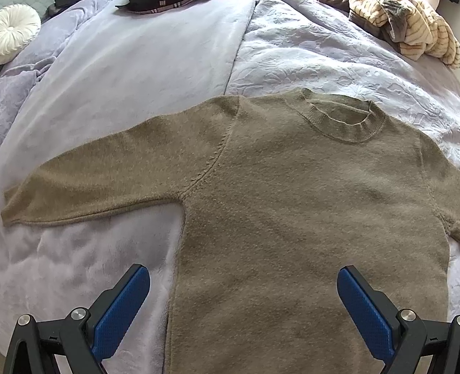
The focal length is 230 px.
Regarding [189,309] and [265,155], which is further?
[265,155]

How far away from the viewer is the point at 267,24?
45.8 cm

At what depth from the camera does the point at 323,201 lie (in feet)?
0.944

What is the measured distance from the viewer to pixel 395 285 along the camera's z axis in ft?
0.757

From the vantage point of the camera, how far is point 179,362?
0.210 m

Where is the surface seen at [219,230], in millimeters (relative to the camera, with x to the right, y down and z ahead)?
(-13, 55, 280)

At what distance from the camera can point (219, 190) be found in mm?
298

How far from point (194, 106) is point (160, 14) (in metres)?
0.410

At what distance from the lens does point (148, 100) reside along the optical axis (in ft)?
1.188

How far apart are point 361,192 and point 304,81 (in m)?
0.224

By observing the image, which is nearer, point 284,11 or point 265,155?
point 265,155

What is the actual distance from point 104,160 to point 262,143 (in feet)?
0.817

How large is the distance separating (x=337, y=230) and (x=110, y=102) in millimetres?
435

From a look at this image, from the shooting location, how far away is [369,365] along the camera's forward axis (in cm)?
18.1

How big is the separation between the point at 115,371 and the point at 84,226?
22.2cm

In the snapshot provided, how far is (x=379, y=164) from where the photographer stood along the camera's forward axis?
1.006 feet

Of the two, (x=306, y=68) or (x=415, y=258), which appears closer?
(x=415, y=258)

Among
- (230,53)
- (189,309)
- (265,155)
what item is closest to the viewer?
(189,309)

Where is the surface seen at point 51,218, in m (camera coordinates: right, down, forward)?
(-0.298, 0.046, 0.286)

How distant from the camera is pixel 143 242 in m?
0.280

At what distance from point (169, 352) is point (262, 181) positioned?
0.256 metres

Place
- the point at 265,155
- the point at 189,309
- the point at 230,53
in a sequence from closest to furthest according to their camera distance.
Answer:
the point at 189,309 < the point at 265,155 < the point at 230,53

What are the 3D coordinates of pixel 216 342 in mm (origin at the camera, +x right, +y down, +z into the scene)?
(-18, 184, 222)
